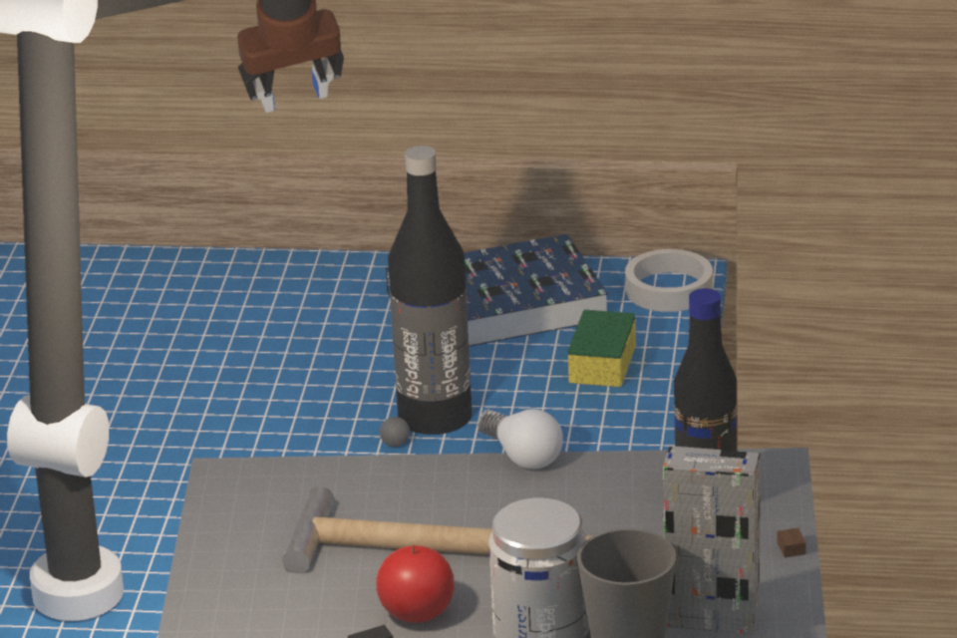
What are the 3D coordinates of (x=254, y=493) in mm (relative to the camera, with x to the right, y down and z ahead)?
(-220, 172, 3262)

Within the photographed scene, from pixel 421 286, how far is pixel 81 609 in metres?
0.469

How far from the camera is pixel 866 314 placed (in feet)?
16.292

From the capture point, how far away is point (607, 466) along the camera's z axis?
3.279 m

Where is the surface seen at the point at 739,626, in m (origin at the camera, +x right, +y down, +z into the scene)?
(0.238, 0.281, 3.024)

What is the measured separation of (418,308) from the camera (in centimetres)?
327.0

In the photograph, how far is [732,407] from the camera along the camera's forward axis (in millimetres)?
3141

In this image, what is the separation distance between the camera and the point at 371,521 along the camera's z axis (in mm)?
3165

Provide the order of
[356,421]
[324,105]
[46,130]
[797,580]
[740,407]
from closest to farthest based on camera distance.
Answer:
[46,130], [797,580], [356,421], [740,407], [324,105]

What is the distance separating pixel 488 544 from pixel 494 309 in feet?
1.371

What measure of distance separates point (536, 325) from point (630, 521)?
1.225ft

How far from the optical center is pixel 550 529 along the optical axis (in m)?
2.968

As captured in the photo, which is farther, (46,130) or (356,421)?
(356,421)

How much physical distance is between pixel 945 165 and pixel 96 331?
217.0 cm

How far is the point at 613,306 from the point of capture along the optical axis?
354.9 centimetres

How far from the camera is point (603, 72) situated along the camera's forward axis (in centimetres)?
570.8

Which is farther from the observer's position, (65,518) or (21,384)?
(21,384)
